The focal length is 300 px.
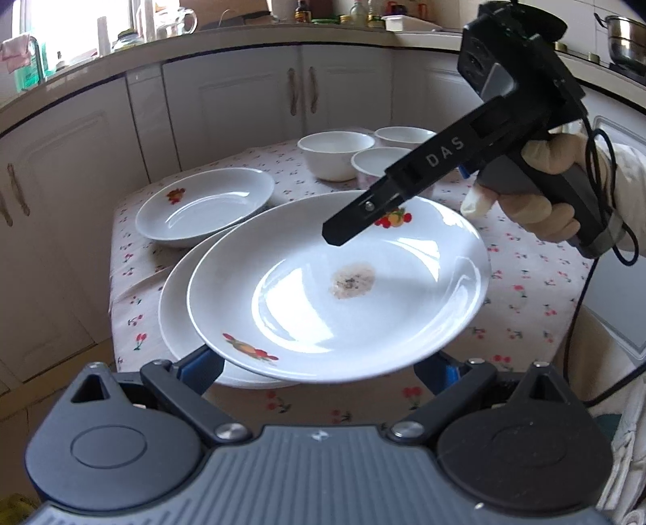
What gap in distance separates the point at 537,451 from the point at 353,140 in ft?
1.550

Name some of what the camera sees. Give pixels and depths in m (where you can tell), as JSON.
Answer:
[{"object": "cluttered counter", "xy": [169, 24]}, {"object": "brown stain", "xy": [339, 286], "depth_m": 0.183}, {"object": "cherry-print cloth", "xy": [516, 291], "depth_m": 0.236}]

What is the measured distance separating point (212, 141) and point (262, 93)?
0.619 ft

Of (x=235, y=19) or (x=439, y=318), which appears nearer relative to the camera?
(x=439, y=318)

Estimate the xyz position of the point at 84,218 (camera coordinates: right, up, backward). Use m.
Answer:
(-0.591, 0.134, -0.572)

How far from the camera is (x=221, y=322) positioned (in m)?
0.152

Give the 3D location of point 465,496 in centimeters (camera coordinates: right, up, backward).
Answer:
(2.6, -4.1, -3.8)

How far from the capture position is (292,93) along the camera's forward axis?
74.7cm

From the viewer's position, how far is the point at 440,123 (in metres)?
0.846

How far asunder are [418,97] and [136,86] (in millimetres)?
855

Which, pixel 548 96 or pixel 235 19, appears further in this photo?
pixel 235 19

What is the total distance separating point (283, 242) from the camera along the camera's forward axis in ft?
0.676

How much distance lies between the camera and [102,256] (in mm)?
652

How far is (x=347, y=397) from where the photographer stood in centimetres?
18.1

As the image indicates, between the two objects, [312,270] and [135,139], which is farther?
[135,139]

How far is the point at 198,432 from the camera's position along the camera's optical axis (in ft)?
0.203

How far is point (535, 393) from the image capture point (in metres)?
0.073

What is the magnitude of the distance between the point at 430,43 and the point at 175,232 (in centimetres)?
87.2
